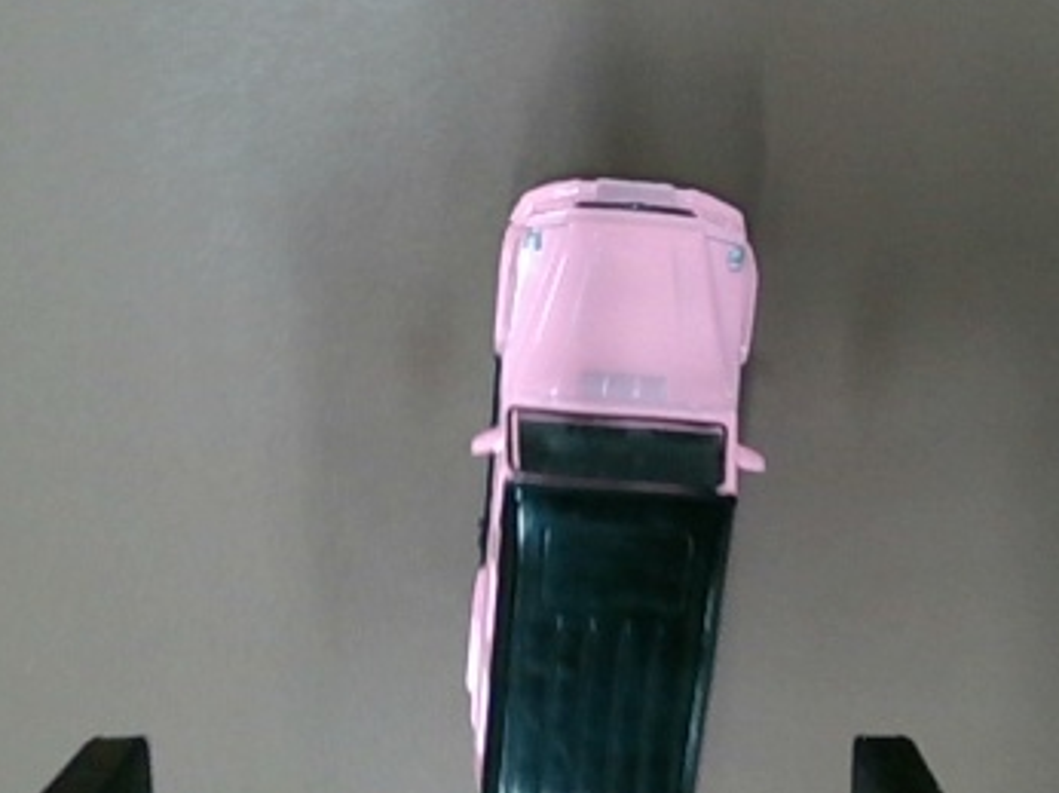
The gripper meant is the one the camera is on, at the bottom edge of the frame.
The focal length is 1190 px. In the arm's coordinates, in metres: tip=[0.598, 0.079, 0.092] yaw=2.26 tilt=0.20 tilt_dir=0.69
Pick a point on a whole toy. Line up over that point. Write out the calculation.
Whole toy: at (610, 500)
Spot straight below the gripper: (522, 563)
Error right in the image ≈ 0.016 m
Error up in the image ≈ 0.011 m
Image right, in the arm's axes = (cos(yaw), sin(yaw)) = (cos(2.26), sin(2.26)) = (-0.636, 0.772)
Image up, in the arm's axes = (-sin(yaw), cos(yaw)) = (-0.772, -0.636)
Move = error right × image right + error up × image up = 0.016 × (-0.636, 0.772) + 0.011 × (-0.772, -0.636) = (-0.019, 0.005) m
Target = tip + move = (0.598, 0.079) + (-0.019, 0.005) = (0.579, 0.084) m
Distance to move = √((-0.019)² + 0.005²) = 0.01965 m
Lined up before moving (within 0.02 m)? 0.01965 < 0.02, so yes
